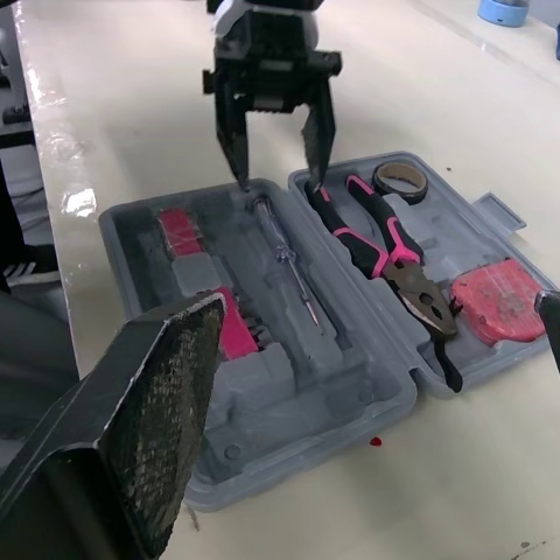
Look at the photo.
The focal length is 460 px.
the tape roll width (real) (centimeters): 4.2
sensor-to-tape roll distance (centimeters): 35.9
